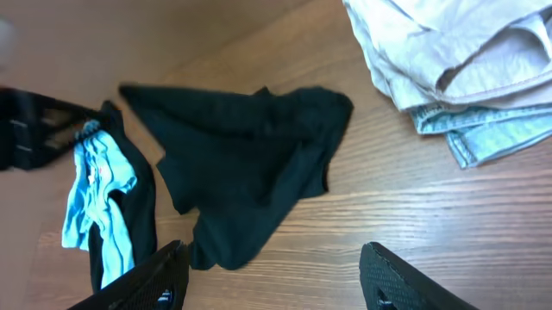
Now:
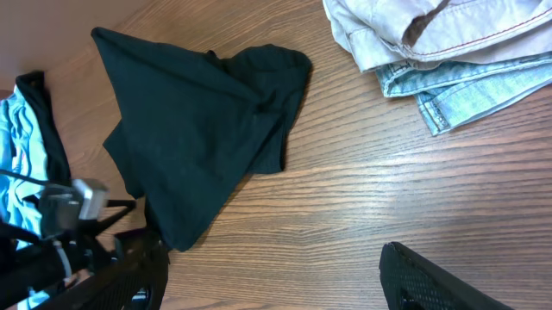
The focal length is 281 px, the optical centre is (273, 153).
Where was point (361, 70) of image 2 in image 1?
[399, 109]
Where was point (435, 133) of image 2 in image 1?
[464, 166]
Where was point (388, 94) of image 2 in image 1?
[421, 131]
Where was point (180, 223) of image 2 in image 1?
[223, 238]
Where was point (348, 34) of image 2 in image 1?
[389, 80]
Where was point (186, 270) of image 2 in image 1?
[223, 284]
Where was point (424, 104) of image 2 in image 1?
[453, 141]
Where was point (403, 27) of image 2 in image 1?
[436, 76]
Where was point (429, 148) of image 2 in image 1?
[458, 179]
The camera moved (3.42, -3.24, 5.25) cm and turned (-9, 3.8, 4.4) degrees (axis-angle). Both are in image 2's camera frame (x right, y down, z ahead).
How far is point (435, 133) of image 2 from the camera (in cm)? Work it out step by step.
Same point in image 1: (464, 166)
Lens distortion: small
Corrected for the turn = (464, 166) rotated by (9, -3.8, -4.4) degrees = (438, 109)
Shift in y = 109 - 133 = -24 px
Pixels from centre = 109 - 153 = -44 px
Depth = (focal length * move down - pixels from centre * move ahead) / shift = (281 * (-3.24) - (-44) * 5.25) / (-24) = (-910.44 - (-231)) / (-24) = -679.44 / (-24) = 28.3 cm
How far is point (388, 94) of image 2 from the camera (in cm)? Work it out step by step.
Same point in image 1: (421, 131)
Lens distortion: small
Corrected for the turn = (421, 131) rotated by (9, -3.8, -4.4) degrees = (398, 76)
Shift in y = 76 - 94 = -18 px
Pixels from centre = 76 - 153 = -77 px
Depth = (focal length * move down - pixels from centre * move ahead) / shift = (281 * (-3.24) - (-77) * 5.25) / (-18) = (-910.44 - (-404.25)) / (-18) = -506.19 / (-18) = 28.1 cm
